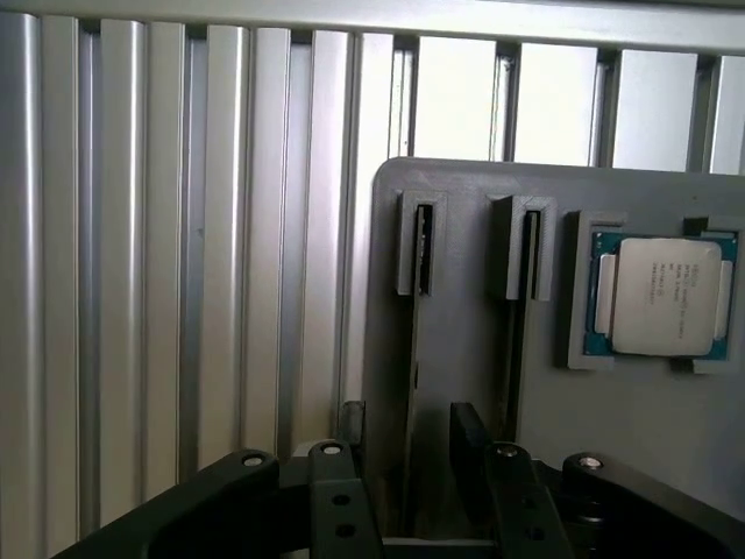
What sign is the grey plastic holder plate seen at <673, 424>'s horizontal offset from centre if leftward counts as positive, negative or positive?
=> negative
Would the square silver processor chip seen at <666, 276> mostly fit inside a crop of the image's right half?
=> yes
